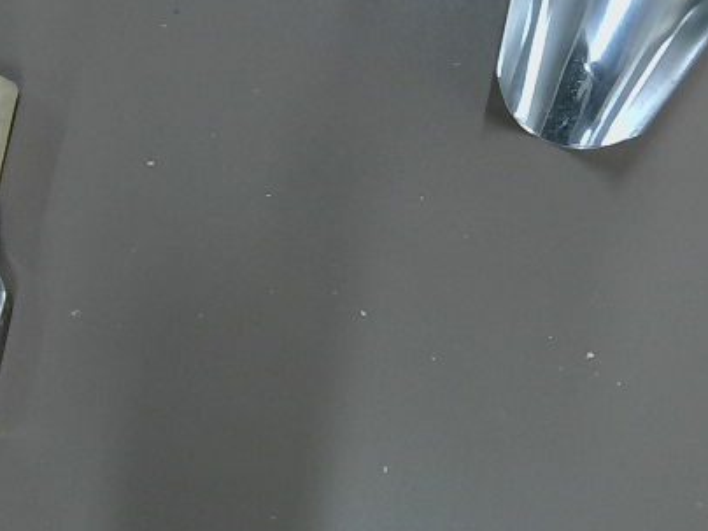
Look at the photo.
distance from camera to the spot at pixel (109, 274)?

364 mm.

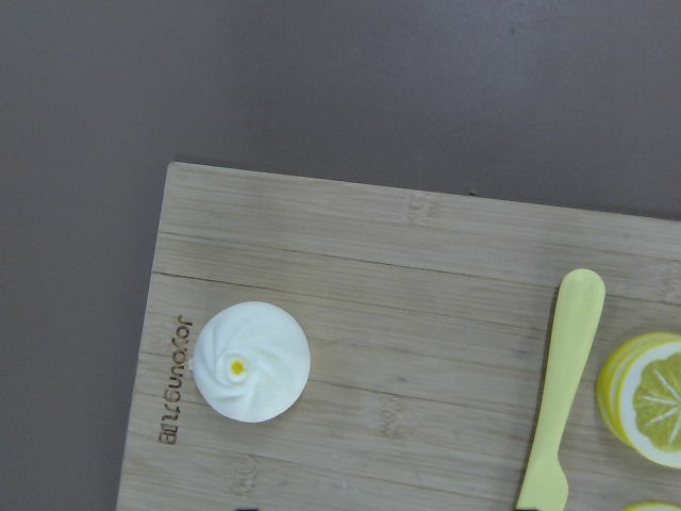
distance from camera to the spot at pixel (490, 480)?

256 mm.

